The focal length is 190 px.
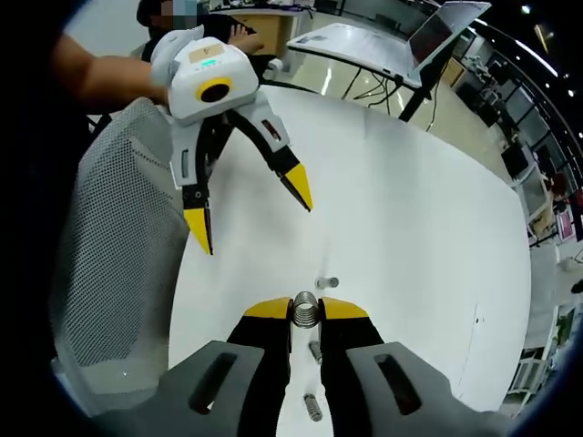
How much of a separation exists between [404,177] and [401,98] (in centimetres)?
208.5

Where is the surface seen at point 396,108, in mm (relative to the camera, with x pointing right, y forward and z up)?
(995, 1558, 1095)

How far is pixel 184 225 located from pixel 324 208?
0.774 ft

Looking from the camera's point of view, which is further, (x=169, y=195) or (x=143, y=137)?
(x=169, y=195)

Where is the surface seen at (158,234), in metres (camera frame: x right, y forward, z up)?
(-0.208, 0.232, -0.027)

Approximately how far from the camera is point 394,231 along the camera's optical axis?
29.0 centimetres

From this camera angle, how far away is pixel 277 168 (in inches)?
7.07

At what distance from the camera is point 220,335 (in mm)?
203

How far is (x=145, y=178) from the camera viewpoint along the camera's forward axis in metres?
0.197

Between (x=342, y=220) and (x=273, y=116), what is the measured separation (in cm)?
18.0

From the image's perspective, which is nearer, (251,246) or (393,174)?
(251,246)

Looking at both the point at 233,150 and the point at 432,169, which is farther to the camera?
the point at 432,169

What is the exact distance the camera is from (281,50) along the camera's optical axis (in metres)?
1.440

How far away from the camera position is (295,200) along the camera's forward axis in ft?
0.945

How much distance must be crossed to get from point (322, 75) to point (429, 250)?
7.243 ft

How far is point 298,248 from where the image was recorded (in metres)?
0.262

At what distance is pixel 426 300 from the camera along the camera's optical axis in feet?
0.826
